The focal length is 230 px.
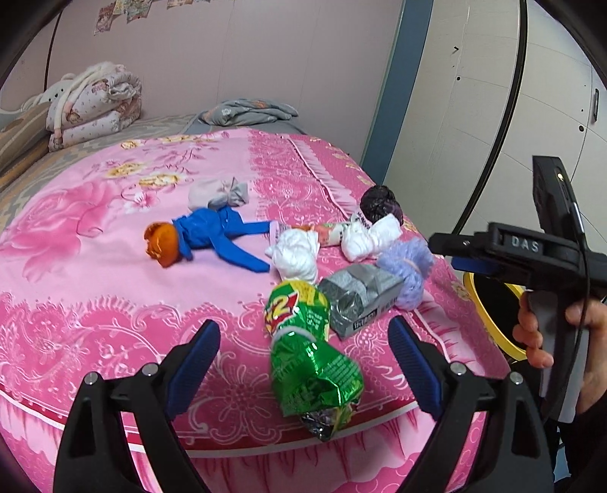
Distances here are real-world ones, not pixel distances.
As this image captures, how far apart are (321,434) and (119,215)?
37.7cm

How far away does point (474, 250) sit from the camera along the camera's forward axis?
14.4 centimetres

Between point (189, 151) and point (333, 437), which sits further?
point (189, 151)

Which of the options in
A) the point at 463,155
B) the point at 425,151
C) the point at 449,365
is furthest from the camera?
the point at 425,151

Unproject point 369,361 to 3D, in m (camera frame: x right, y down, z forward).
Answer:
(0.051, 0.081, 0.164)

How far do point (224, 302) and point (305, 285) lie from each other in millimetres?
77

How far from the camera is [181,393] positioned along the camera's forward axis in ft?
0.215

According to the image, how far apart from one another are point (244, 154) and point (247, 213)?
280 millimetres

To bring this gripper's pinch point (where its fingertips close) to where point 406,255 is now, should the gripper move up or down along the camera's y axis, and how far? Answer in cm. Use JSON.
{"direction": "up", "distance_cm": 3.7}

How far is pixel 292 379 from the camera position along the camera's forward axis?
113mm

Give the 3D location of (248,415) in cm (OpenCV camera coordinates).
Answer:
(-3.4, 9.8, 11.9)

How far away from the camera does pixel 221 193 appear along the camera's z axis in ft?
0.975

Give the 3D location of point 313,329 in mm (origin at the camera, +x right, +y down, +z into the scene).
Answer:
(7, 47, 148)

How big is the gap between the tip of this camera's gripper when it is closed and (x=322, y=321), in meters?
0.036

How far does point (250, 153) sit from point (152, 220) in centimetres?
33.6

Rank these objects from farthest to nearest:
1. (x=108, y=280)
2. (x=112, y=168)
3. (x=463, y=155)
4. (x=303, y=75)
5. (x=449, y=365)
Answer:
(x=303, y=75), (x=463, y=155), (x=112, y=168), (x=108, y=280), (x=449, y=365)

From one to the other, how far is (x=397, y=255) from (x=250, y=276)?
143 mm

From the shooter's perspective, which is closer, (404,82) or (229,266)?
(229,266)

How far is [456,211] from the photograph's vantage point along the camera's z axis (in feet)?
3.113

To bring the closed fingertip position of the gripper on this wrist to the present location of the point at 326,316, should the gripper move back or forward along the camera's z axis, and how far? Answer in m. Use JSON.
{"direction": "forward", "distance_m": 0.037}

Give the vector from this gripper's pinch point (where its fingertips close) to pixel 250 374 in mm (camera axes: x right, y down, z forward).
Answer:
(-37, 46, 13)

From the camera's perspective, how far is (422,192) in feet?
3.902

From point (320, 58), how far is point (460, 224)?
1.436 metres

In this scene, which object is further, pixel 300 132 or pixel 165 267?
pixel 300 132

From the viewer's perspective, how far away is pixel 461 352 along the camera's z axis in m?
0.185

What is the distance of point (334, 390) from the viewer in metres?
0.104

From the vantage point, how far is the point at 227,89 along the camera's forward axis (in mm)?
1260
